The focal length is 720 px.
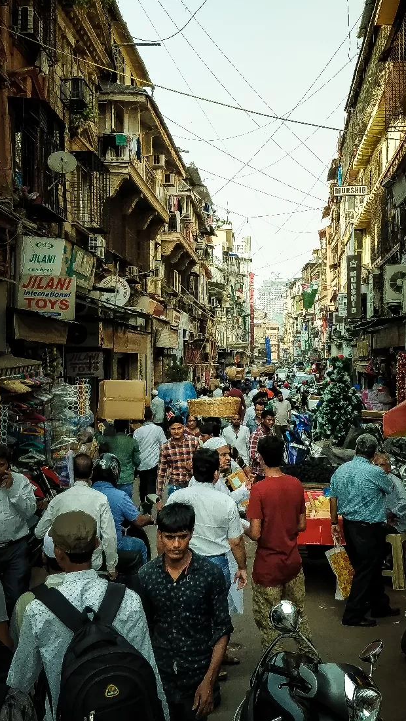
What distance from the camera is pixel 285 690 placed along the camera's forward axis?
3320 millimetres

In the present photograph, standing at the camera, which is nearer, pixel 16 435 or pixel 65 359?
pixel 16 435

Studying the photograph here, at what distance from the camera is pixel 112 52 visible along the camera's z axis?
24608mm

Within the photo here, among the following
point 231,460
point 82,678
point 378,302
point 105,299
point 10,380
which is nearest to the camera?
point 82,678

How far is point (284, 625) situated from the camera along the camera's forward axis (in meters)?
3.47

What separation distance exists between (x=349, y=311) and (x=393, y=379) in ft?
16.5

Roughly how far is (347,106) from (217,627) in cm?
4289

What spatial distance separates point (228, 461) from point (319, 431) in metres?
8.37

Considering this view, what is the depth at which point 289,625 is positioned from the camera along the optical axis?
347cm

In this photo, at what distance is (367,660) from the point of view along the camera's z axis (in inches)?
124

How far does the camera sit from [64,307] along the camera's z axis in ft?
44.6

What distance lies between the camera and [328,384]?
638 inches

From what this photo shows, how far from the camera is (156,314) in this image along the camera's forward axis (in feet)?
106

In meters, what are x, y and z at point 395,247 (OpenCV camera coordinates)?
(6.47, -3.80, 24.00)

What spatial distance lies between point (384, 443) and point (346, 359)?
3145 mm

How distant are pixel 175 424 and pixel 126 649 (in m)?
5.78

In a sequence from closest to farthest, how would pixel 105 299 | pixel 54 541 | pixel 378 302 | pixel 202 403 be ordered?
pixel 54 541
pixel 202 403
pixel 105 299
pixel 378 302

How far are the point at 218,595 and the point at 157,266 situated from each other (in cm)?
3062

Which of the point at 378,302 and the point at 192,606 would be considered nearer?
the point at 192,606

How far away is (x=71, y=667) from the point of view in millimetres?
2715

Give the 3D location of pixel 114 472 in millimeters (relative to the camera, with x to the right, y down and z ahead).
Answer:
(-754, 960, 6300)

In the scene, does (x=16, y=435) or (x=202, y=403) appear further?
(x=202, y=403)

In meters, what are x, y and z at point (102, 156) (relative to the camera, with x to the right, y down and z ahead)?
(-3.28, -6.66, 23.56)
